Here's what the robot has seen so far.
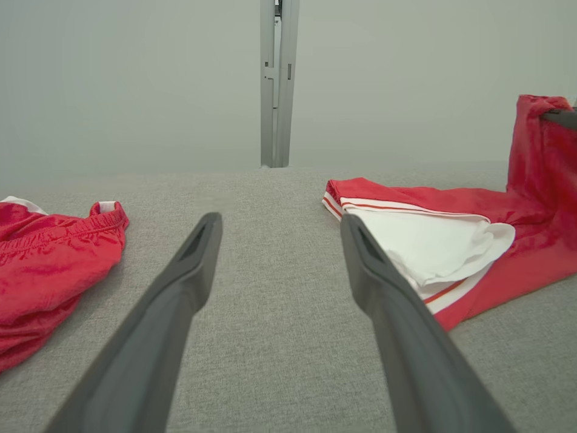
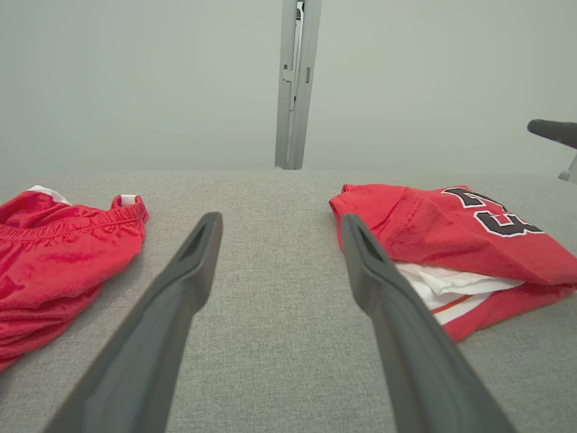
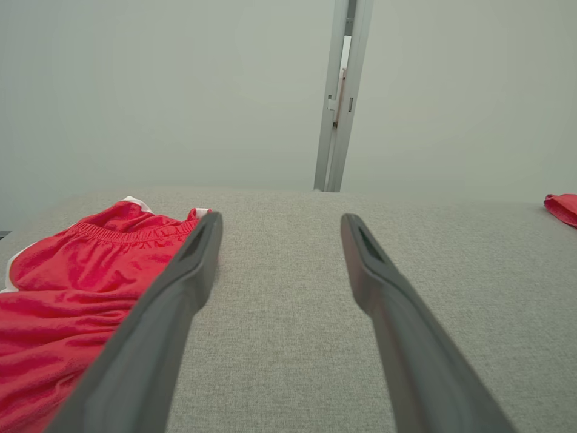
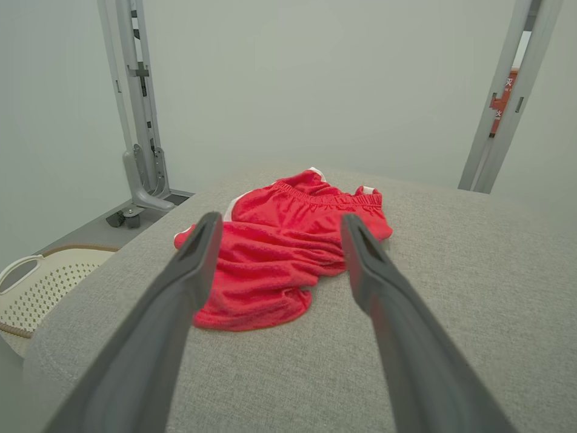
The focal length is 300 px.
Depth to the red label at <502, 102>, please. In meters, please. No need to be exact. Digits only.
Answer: 0.71
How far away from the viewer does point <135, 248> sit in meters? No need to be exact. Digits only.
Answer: 0.35
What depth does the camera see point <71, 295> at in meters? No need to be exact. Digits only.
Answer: 0.29
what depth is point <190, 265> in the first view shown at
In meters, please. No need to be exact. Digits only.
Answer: 0.08
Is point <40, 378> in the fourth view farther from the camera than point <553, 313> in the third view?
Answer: No
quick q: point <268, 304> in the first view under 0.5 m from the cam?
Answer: Yes
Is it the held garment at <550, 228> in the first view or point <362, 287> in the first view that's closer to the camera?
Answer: point <362, 287> in the first view
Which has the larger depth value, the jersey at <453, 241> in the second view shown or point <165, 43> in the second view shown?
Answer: point <165, 43> in the second view shown
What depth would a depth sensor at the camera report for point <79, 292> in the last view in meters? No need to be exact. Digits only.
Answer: 0.30
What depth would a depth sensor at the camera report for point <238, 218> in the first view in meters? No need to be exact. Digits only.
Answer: 0.34
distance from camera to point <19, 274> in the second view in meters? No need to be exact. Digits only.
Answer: 0.20
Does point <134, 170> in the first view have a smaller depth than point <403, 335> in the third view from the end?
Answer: No
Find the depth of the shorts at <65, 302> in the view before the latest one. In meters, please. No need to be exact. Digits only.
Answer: 0.22
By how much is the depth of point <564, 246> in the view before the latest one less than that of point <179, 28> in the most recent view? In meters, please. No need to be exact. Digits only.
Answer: 0.42
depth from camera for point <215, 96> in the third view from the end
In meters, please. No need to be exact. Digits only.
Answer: 0.70
